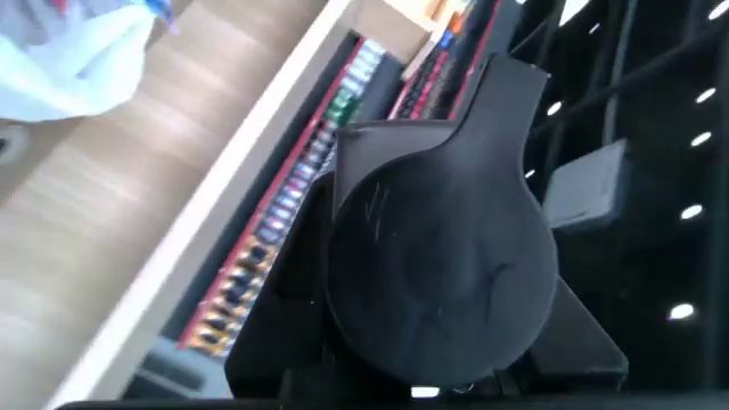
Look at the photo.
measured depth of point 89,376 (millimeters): 320
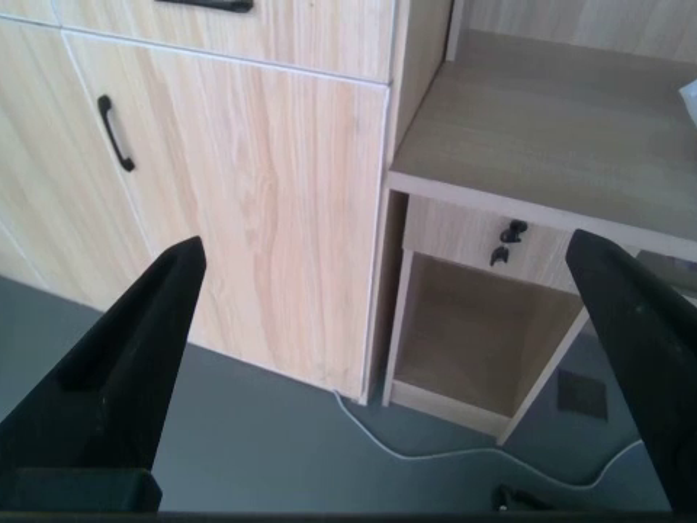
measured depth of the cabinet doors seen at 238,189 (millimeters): 683
